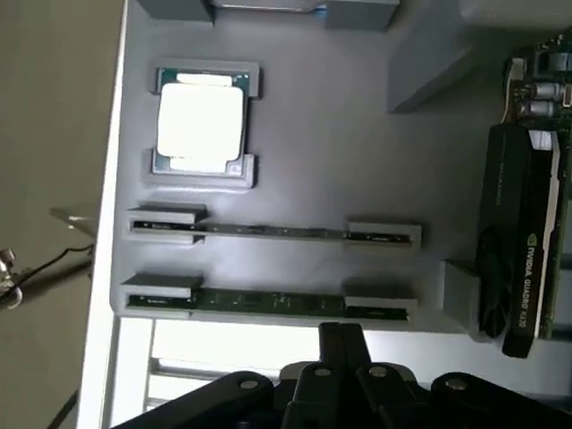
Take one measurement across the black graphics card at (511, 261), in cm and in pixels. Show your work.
Real span ≈ 8.7 cm
Edge pixels: (501, 349), (528, 130)
Span in the image = √((528 - 501)² + (349 - 130)²) = 221 px
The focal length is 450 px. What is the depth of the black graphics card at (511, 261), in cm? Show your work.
Distance = focal length · real span / span in the image = 450 · 8.7 / 221 = 17.7 cm
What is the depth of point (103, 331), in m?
0.243
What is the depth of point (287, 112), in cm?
24.0
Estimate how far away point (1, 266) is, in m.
0.421
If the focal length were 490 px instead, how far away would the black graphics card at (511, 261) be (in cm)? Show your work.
Distance = focal length · real span / span in the image = 490 · 8.7 / 221 = 19.3 cm
